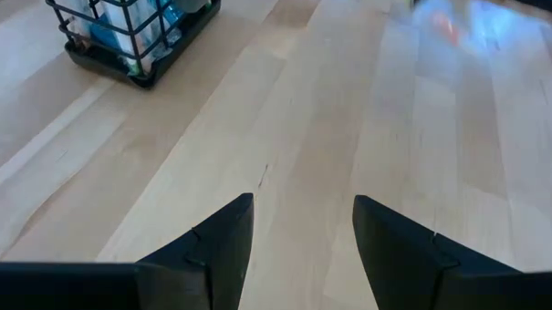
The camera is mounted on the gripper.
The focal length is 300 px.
the surface at [518, 211] distance from lens: 253 mm
larger camera distance the surface at [214, 189] or the surface at [512, 204]: The surface at [512, 204]
measured distance the surface at [518, 211] to the surface at [290, 145]: 206 mm
the surface at [512, 204] / the surface at [214, 189] distance: 256 mm
nearer the camera, the surface at [266, 191] or the surface at [454, 258]: The surface at [454, 258]
